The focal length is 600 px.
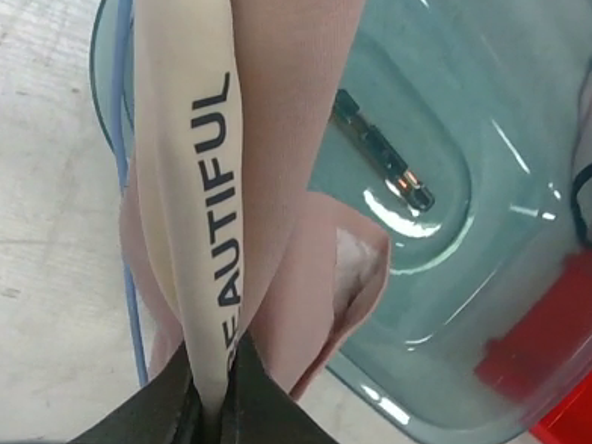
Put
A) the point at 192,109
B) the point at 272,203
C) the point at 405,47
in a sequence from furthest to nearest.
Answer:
the point at 405,47
the point at 272,203
the point at 192,109

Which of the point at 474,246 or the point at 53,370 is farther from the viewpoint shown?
the point at 474,246

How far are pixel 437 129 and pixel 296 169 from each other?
31.8cm

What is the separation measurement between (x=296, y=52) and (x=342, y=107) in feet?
0.922

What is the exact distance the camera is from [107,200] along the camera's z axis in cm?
36.2

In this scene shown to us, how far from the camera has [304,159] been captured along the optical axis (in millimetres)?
122

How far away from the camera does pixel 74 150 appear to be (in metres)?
0.350

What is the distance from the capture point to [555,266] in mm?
471

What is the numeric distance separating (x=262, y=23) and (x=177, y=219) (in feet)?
0.124

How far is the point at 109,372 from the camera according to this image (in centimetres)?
38.4

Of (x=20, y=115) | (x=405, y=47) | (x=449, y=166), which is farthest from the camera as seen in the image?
(x=449, y=166)

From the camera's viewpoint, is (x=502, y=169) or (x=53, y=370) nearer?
(x=53, y=370)

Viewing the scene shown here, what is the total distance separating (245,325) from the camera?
0.124 m

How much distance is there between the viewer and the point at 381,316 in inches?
17.22

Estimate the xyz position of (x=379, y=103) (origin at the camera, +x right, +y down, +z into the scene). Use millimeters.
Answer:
(54, -77, 403)

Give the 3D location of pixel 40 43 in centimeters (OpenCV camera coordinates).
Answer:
(-14.5, -10.2, 33.4)

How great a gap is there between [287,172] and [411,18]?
1.023 feet

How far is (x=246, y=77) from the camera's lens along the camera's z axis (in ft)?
0.355

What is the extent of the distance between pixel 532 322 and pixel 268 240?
15.38 inches

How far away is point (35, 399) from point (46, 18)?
237 mm

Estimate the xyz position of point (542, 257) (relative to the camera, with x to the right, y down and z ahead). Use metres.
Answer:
(0.188, 0.028, 0.468)

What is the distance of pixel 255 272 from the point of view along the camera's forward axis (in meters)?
0.123

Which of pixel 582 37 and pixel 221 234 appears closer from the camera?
pixel 221 234
